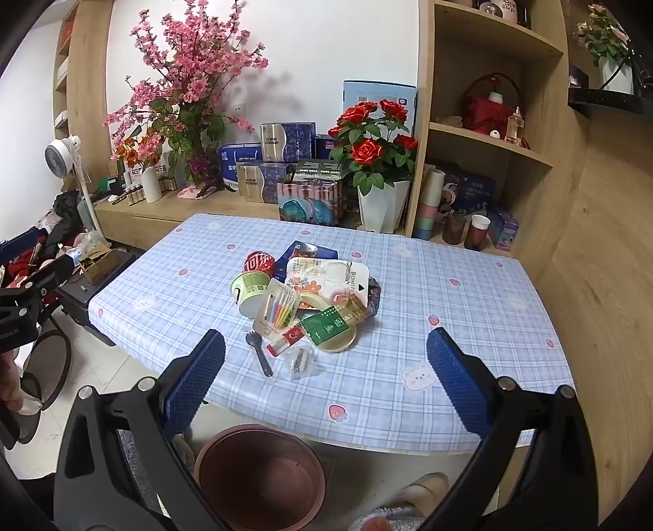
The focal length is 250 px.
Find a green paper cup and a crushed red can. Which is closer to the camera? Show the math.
Green paper cup: at (248, 288), depth ≈ 43.8 cm
Crushed red can: at (257, 260), depth ≈ 54.9 cm
Compare the depths: 43.8 < 54.9
Closer to the camera: green paper cup
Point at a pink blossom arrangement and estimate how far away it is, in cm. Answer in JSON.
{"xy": [178, 108], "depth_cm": 86.3}
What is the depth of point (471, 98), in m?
0.62
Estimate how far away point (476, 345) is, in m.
0.41
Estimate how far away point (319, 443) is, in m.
0.66
